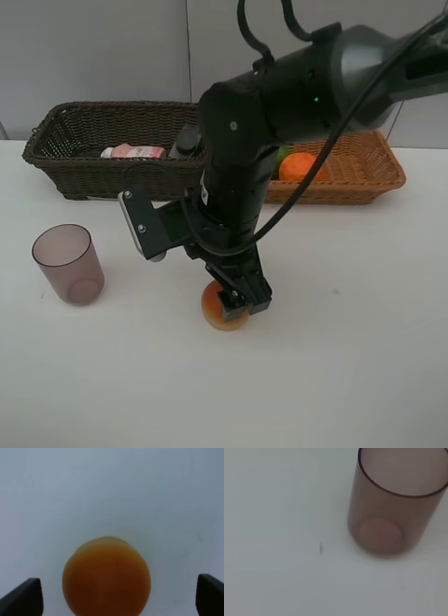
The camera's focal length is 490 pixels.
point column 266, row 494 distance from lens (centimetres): 44.0
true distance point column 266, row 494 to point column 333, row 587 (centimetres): 10.8
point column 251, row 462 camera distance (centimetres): 46.0
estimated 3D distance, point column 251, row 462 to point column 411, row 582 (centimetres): 18.4
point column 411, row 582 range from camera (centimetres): 40.9
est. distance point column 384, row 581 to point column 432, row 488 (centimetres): 8.7
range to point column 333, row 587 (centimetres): 39.8
